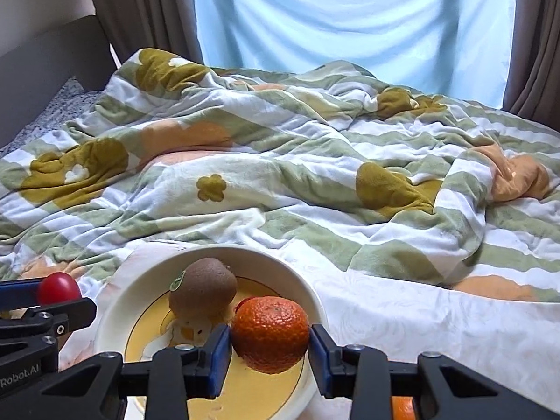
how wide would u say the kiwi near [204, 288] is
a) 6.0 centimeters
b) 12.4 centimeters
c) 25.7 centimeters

a)

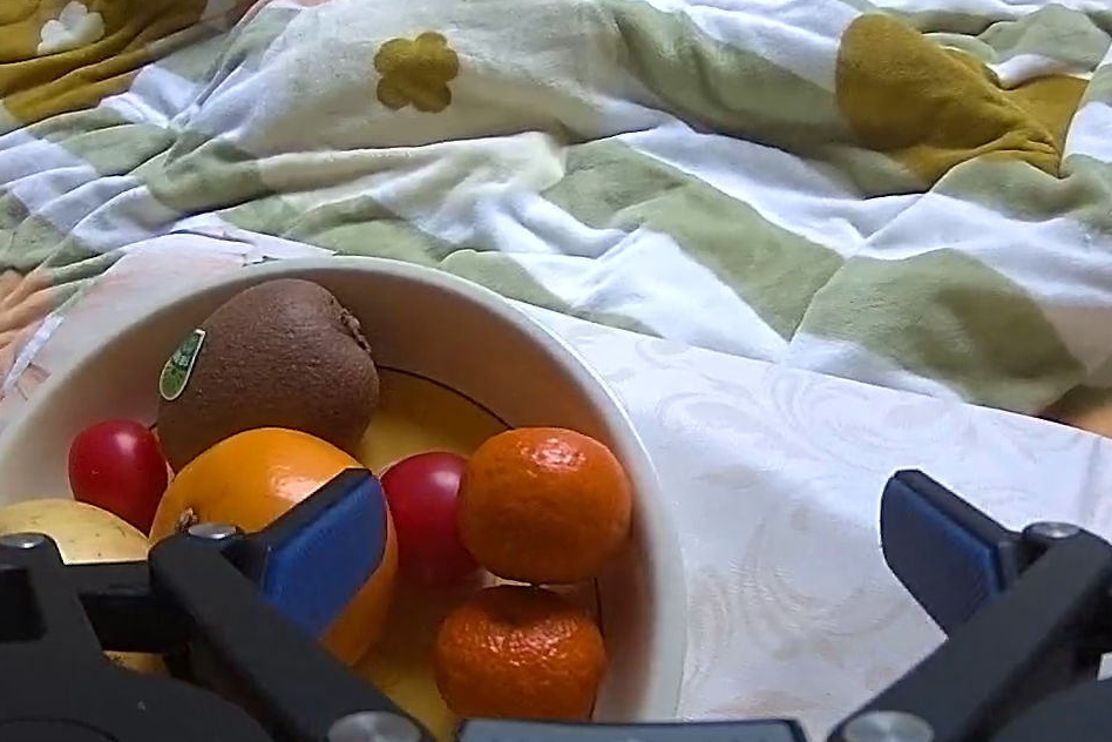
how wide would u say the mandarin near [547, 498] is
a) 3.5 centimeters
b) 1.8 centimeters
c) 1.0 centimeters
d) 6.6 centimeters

a)

